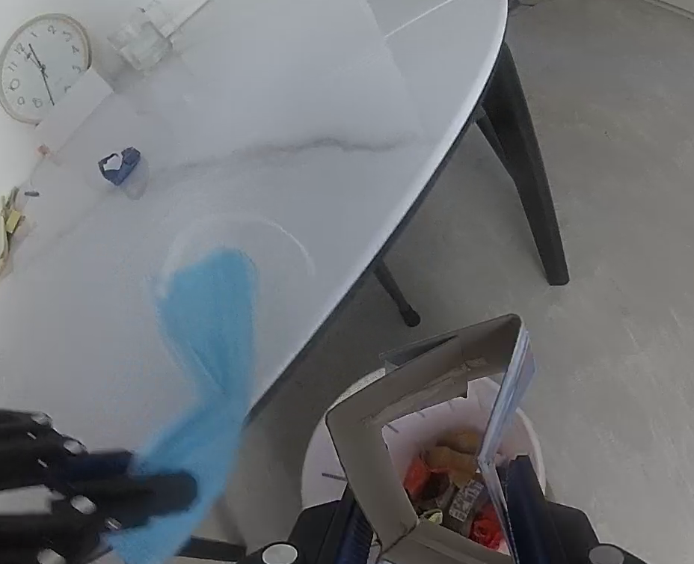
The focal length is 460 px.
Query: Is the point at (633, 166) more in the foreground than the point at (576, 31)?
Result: Yes.
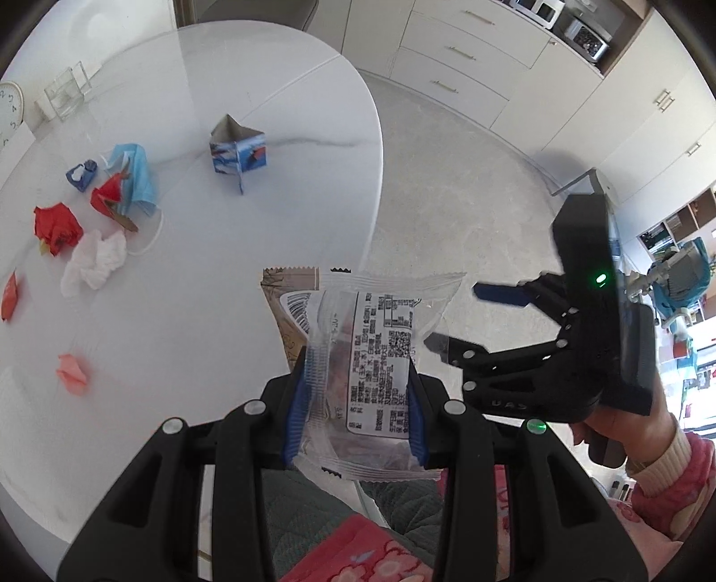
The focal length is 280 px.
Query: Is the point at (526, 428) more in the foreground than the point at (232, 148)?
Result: Yes.
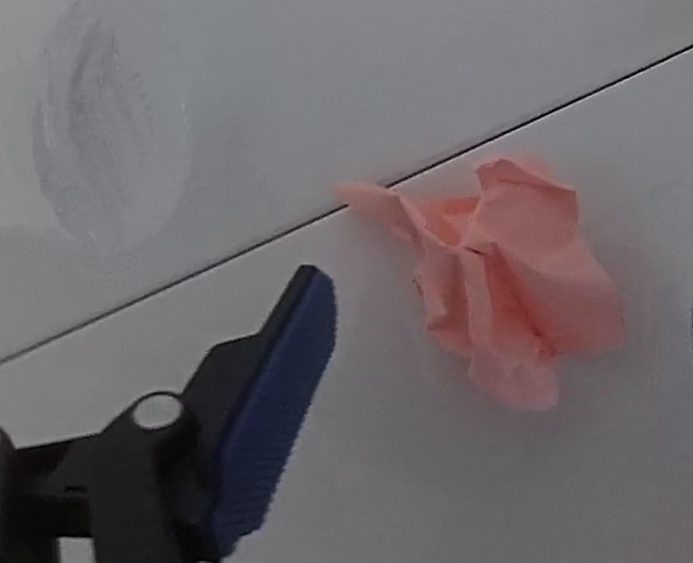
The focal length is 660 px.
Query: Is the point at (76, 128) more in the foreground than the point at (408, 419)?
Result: No.
